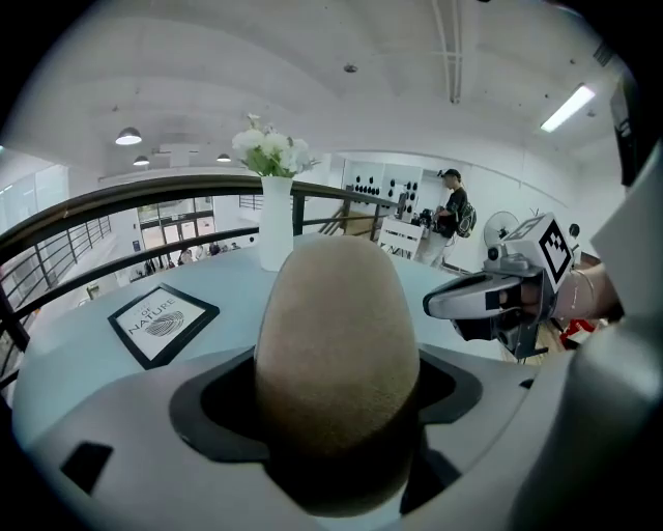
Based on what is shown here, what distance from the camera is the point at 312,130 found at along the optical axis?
3288mm

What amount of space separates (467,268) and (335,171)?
452.1 centimetres

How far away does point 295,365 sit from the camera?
0.063 m

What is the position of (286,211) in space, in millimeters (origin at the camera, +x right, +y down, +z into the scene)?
(-113, -141, 376)

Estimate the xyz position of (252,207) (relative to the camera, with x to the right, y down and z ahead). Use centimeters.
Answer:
(-299.4, -224.0, 537.7)

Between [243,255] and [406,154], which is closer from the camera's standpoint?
[243,255]

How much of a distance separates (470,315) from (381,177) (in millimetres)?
5262

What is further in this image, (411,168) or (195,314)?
(411,168)

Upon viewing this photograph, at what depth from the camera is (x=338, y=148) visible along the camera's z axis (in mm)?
3333

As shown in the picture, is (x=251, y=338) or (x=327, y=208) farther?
(x=327, y=208)

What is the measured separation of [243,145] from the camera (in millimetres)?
243

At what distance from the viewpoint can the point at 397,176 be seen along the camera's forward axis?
158.79 inches

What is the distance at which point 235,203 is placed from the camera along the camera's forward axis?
5.199 meters

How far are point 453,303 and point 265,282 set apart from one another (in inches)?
13.98

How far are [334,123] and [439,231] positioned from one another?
3588 mm

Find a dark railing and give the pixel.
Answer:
(124, 202)

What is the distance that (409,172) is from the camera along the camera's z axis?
3.738m

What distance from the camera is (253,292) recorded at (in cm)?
31.2
